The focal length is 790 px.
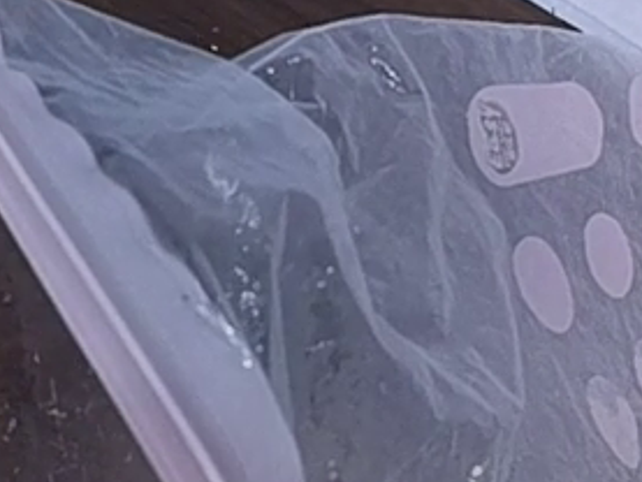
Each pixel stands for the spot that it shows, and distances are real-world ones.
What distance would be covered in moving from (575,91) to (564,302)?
4.21 inches

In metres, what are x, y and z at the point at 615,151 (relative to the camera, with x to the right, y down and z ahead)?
(0.137, -0.041, 0.348)

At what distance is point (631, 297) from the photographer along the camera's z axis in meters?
0.322

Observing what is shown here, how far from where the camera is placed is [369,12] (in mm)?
393

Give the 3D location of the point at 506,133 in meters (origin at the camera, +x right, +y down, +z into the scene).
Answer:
(0.080, -0.046, 0.330)

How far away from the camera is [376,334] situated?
273mm

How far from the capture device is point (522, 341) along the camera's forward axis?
292 millimetres

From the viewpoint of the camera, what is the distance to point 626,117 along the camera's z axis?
0.360m

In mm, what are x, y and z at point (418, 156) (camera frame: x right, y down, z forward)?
(39, -34, 312)

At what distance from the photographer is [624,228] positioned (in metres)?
0.335

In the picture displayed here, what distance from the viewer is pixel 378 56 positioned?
333 mm

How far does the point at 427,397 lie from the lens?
26.9 centimetres

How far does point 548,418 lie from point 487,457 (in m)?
0.031

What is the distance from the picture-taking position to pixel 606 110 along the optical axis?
0.355 meters

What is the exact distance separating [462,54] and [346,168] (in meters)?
0.089

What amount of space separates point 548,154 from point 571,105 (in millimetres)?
33
